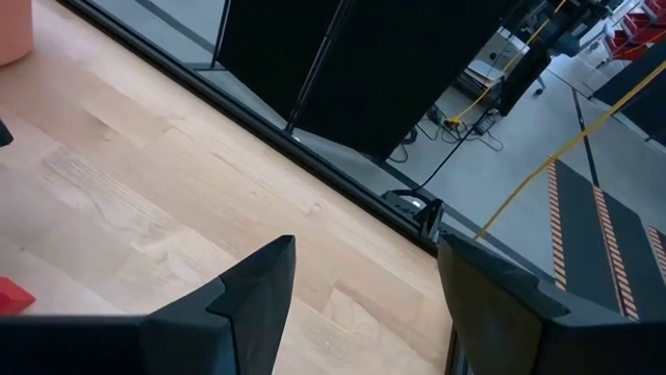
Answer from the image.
In the wrist view, how should the gripper be shifted to sit in line with the red block near [17, 298]? Answer in a sentence.
Translate 24.4 centimeters left and 10.5 centimeters down.
Is the gripper going to be short of the red block near [17, 298] even after moving 25 centimeters in the direction it points? (Y/N)
N
